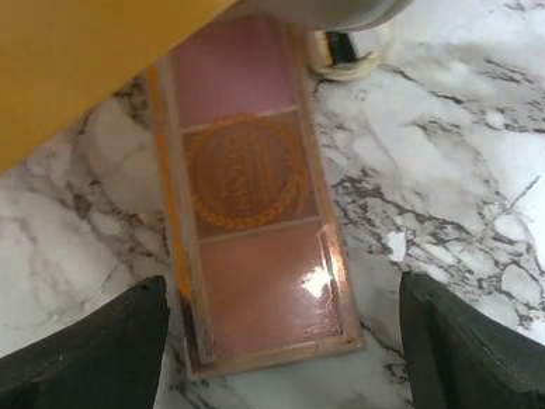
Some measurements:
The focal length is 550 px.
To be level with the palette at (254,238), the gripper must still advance 1.6 cm.
